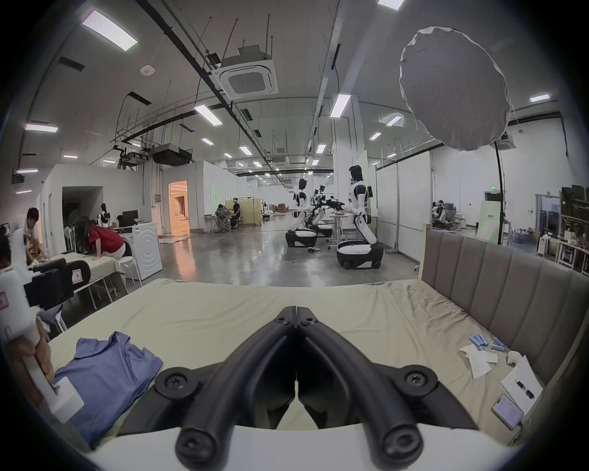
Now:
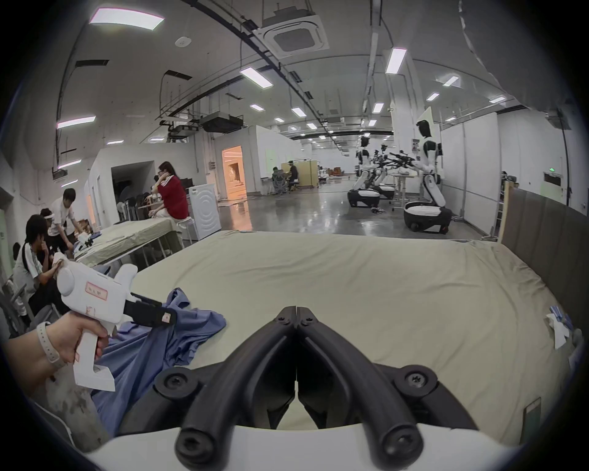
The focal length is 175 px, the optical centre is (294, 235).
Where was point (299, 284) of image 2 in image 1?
[217, 335]
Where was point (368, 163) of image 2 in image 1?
[305, 205]
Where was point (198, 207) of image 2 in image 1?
[140, 247]
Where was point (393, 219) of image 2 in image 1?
[328, 258]
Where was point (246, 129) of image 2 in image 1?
[193, 163]
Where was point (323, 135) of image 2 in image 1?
[268, 173]
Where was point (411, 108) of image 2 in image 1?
[351, 149]
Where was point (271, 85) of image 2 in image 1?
[220, 123]
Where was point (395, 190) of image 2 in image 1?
[332, 228]
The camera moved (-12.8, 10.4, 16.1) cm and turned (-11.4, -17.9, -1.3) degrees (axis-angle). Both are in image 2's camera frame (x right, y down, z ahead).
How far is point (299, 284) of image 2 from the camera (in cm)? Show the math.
Same point in image 1: (217, 335)
Lens distortion: too large to triangulate
Depth ≈ 56.2 cm
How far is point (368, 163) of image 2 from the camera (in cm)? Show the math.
Same point in image 1: (305, 205)
Lens distortion: too large to triangulate
Depth ≈ 325.8 cm
